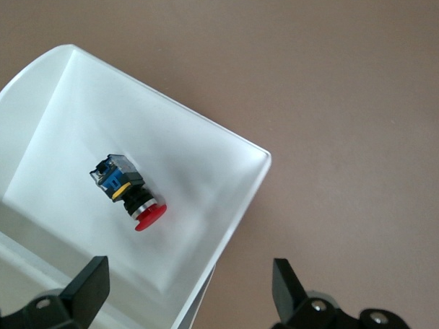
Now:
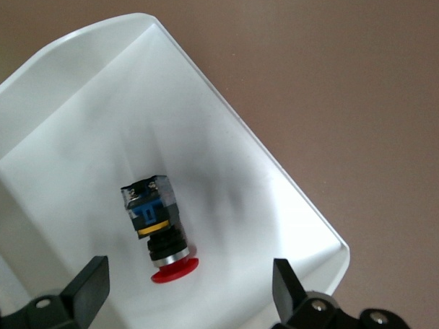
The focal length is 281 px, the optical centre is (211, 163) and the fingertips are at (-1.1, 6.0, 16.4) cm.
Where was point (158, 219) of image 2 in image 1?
[121, 184]
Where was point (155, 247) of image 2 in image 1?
[128, 205]
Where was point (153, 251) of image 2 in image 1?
[128, 208]
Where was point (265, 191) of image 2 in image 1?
[198, 138]
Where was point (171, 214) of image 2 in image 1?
[131, 178]
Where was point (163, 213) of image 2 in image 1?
[124, 178]
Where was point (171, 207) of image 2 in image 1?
[131, 173]
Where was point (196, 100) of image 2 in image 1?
[124, 92]
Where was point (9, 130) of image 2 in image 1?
[2, 165]
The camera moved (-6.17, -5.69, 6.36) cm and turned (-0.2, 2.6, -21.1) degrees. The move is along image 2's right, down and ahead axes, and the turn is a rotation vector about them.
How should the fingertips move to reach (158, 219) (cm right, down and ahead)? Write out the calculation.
In image 1: (121, 184)
Lens distortion: small
With the camera's turn undone = (121, 184) rotated by (0.2, -2.6, 21.1) degrees = (106, 147)
Shift in y = 147 - 219 = -72 px
Pixels from centre = 147 - 163 = -16 px
Depth = (focal length * move down - pixels from centre * move ahead) / shift = (281 * (-5.69) - (-16) * 6.36) / (-72) = (-1598.89 - (-101.76)) / (-72) = -1497.13 / (-72) = 20.8 cm
Right of the camera = (x - centre x) * depth / focal length = (158 - 211) * 20.8 / 281 = -3.9 cm
Down from the camera = (y - centre y) * depth / focal length = (219 - 163) * 20.8 / 281 = 4.1 cm
Offset = (right, down, depth) - fingertips = (-3.9, 4.1, 20.8) - (-1.1, 6.0, 16.4) = (-2.8, -1.9, 4.4) cm
Would the fingertips close on that exact spot? no
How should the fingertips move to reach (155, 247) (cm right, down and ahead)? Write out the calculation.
In image 1: (128, 205)
Lens distortion: small
With the camera's turn undone = (128, 205) rotated by (0.2, -2.6, 21.1) degrees = (105, 169)
Shift in y = 169 - 247 = -78 px
Pixels from centre = 169 - 163 = 6 px
Depth = (focal length * move down - pixels from centre * move ahead) / shift = (281 * (-5.69) - 6 * 6.36) / (-78) = (-1598.89 - 38.16) / (-78) = -1637.05 / (-78) = 21.0 cm
Right of the camera = (x - centre x) * depth / focal length = (155 - 211) * 21.0 / 281 = -4.2 cm
Down from the camera = (y - centre y) * depth / focal length = (247 - 163) * 21.0 / 281 = 6.3 cm
Offset = (right, down, depth) - fingertips = (-4.2, 6.3, 21.0) - (-1.1, 6.0, 16.4) = (-3.1, 0.3, 4.6) cm
Would the fingertips close on that exact spot? no
